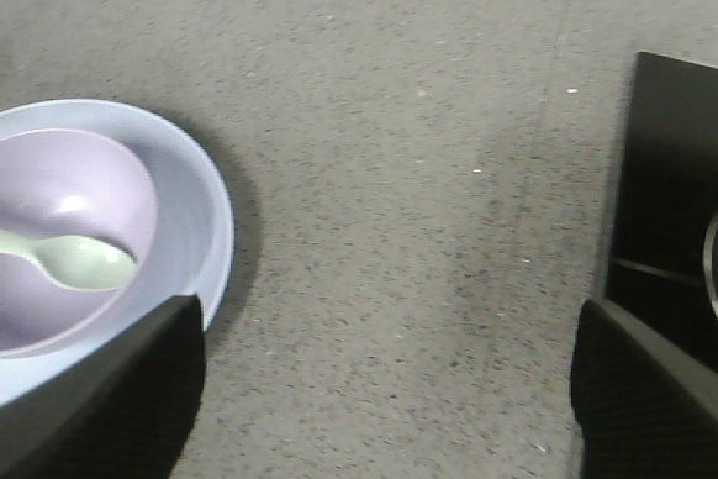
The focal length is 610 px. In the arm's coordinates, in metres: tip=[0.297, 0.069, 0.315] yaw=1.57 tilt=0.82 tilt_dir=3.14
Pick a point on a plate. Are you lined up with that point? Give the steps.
Plate: pixel (202, 215)
Spot straight below the gripper: (383, 441)
Offset right in the picture ≈ -0.118 m
Offset up in the picture ≈ 0.131 m
Picture right, in the arm's axes = (cos(yaw), sin(yaw)) = (cos(1.57), sin(1.57)) = (0.001, 1.000)
Picture up, in the arm's axes = (-sin(yaw), cos(yaw)) = (-1.000, 0.001)
Move = offset right × picture right + offset up × picture up = -0.118 × (0.001, 1.000) + 0.131 × (-1.000, 0.001) = (-0.131, -0.118) m
Target = tip + move = (0.297, 0.069) + (-0.131, -0.118) = (0.166, -0.049) m
Length of the move = √((-0.131)² + (-0.118)²) = 0.176 m
Lined up (within 0.02 m)? 0.176 ≥ 0.02, so no
